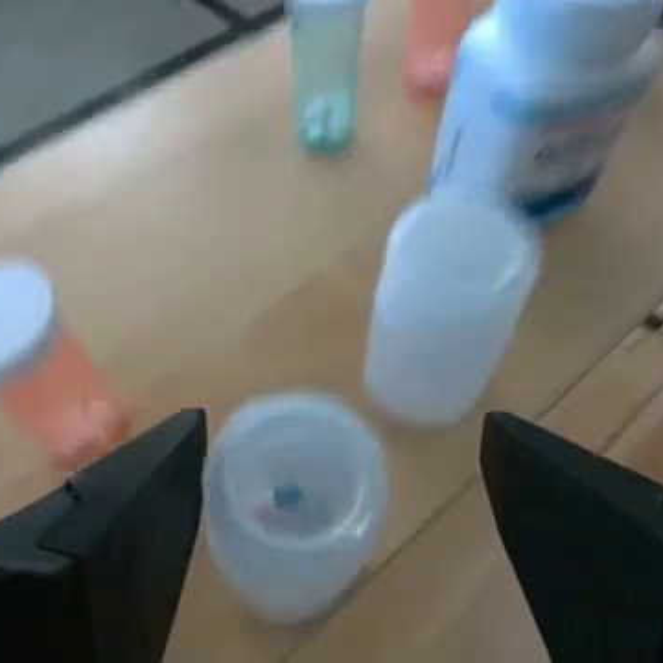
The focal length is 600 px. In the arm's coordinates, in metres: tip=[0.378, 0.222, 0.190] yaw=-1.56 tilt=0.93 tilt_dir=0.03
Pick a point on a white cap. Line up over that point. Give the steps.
White cap: at (11, 360)
Spot straight below the gripper: (357, 440)
Error right in the image ≈ -0.066 m
Error up in the image ≈ 0.015 m
Image right, in the arm's axes = (cos(yaw), sin(yaw)) = (cos(-1.56), sin(-1.56)) = (0.011, -1.000)
Image up, in the arm's axes = (-sin(yaw), cos(yaw)) = (1.000, 0.011)
Move = error right × image right + error up × image up = -0.066 × (0.011, -1.000) + 0.015 × (1.000, 0.011) = (0.014, 0.066) m
Target = tip + move = (0.378, 0.222) + (0.014, 0.066) = (0.392, 0.288) m
Length of the move = √(0.014² + 0.066²) = 0.067 m
Lined up to begin with (within 0.02 m)? 0.067 ≥ 0.02, so no
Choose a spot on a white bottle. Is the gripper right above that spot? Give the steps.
White bottle: at (448, 306)
Spot straight below the gripper: (357, 440)
Error right in the image ≈ 0.020 m
Error up in the image ≈ 0.028 m
Image right, in the arm's axes = (cos(yaw), sin(yaw)) = (cos(-1.56), sin(-1.56)) = (0.011, -1.000)
Image up, in the arm's axes = (-sin(yaw), cos(yaw)) = (1.000, 0.011)
Move = error right × image right + error up × image up = 0.020 × (0.011, -1.000) + 0.028 × (1.000, 0.011) = (0.028, -0.020) m
Target = tip + move = (0.378, 0.222) + (0.028, -0.020) = (0.406, 0.202) m
Length of the move = √(0.028² + (-0.020)²) = 0.034 m
Lined up (within 0.02 m)? 0.034 ≥ 0.02, so no
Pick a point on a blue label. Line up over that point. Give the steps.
Blue label: at (557, 93)
Spot straight below the gripper: (357, 440)
Error right in the image ≈ 0.056 m
Error up in the image ≈ 0.091 m
Image right, in the arm's axes = (cos(yaw), sin(yaw)) = (cos(-1.56), sin(-1.56)) = (0.011, -1.000)
Image up, in the arm's axes = (-sin(yaw), cos(yaw)) = (1.000, 0.011)
Move = error right × image right + error up × image up = 0.056 × (0.011, -1.000) + 0.091 × (1.000, 0.011) = (0.092, -0.055) m
Target = tip + move = (0.378, 0.222) + (0.092, -0.055) = (0.470, 0.167) m
Length of the move = √(0.092² + (-0.055)²) = 0.107 m
Lined up to begin with (within 0.02 m)? 0.107 ≥ 0.02, so no
